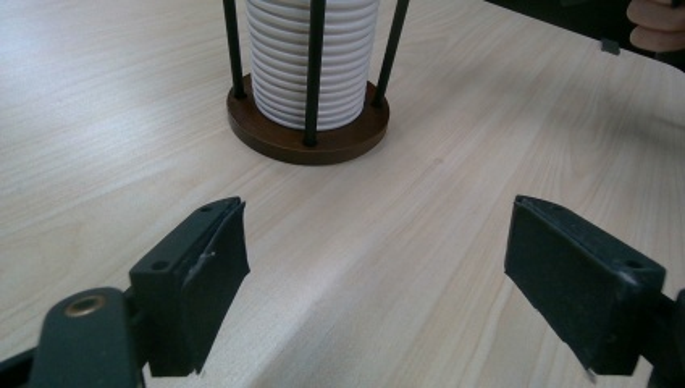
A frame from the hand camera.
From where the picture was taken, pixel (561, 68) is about 371 mm away.
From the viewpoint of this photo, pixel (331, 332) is 142 mm away.
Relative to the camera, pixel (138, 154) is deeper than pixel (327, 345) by 56 mm.
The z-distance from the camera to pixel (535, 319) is 159 mm.
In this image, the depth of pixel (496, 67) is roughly 348 mm.
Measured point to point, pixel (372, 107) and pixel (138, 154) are 146 mm apart.
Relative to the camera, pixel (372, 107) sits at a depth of 238 mm.
